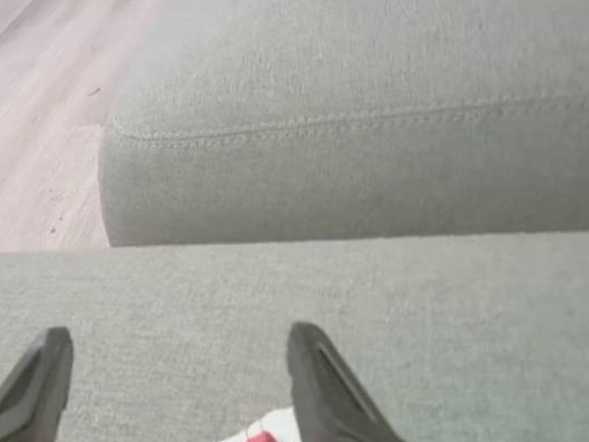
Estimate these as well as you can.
Find the depth of the surface at (195, 304). Measure in metres. A rough figure will do. -> Around 0.21 m
Compute the norm of the vector from the surface at (405, 341) to the surface at (195, 304). Measure in metres. A rough figure will do. -> Around 0.08 m
Tell me the distance from the camera to the surface at (405, 341). Measure in metres. A rough figure will do. -> Around 0.18 m
So how far away from us is the surface at (578, 139) in this picture (metres)? A rough figure will do. -> Around 0.36 m
